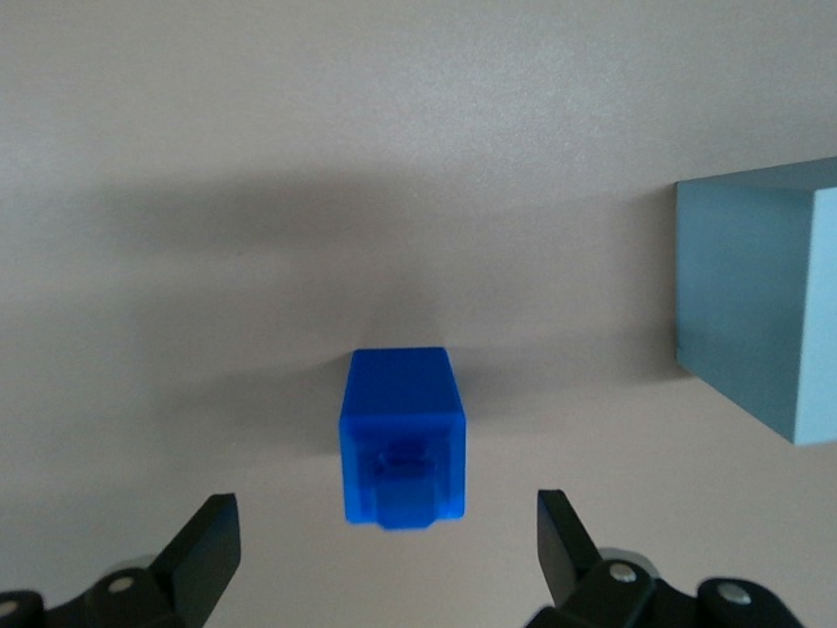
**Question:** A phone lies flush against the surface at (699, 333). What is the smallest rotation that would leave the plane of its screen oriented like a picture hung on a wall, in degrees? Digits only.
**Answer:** 0

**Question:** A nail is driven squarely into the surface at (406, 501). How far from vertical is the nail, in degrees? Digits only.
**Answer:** 5

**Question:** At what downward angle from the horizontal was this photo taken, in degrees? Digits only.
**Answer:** 74

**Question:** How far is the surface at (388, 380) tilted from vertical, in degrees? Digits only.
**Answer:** 1

